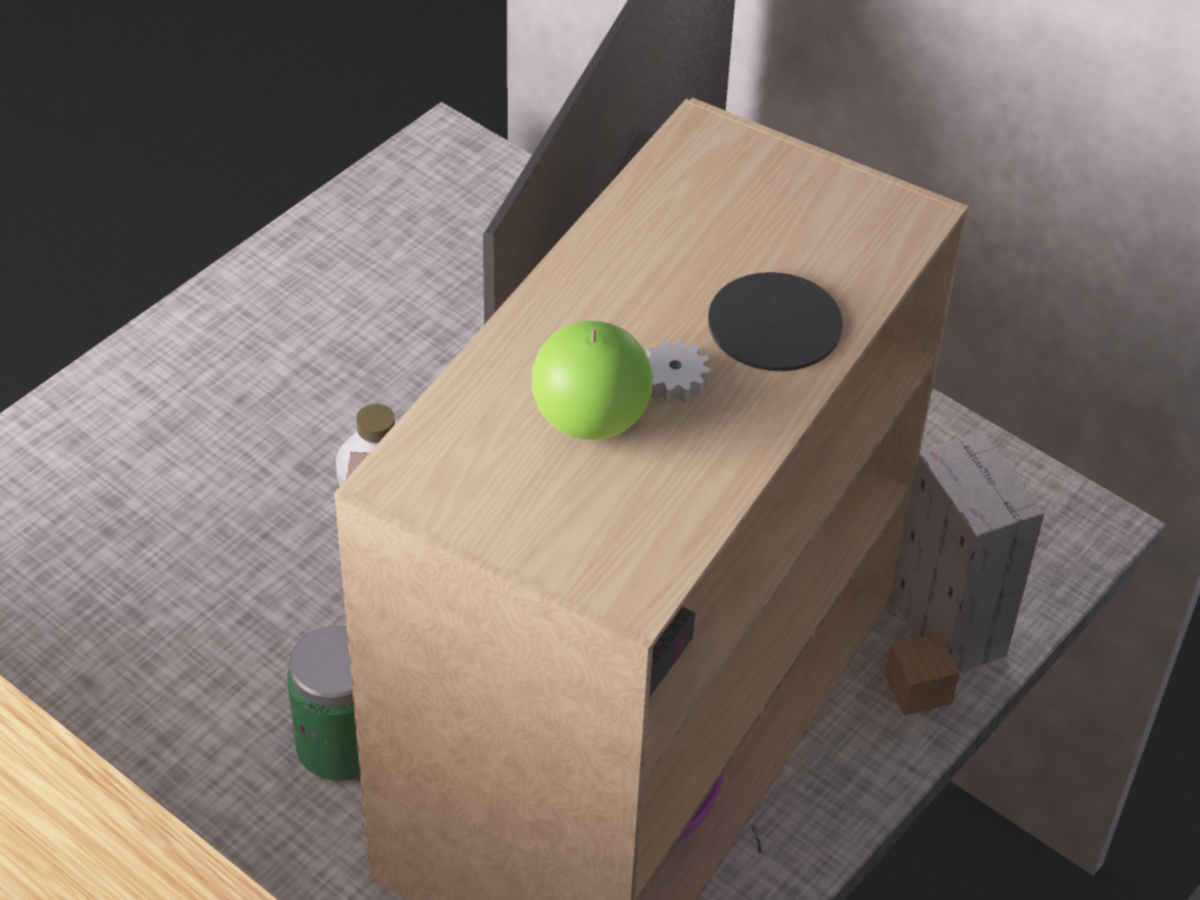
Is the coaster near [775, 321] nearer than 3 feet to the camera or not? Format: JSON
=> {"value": false}
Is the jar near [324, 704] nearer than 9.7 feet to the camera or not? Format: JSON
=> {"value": true}
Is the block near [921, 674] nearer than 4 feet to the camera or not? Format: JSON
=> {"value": false}
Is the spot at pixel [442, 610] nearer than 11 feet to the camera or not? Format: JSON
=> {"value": true}
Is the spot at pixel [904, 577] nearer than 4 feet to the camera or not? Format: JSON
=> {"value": false}
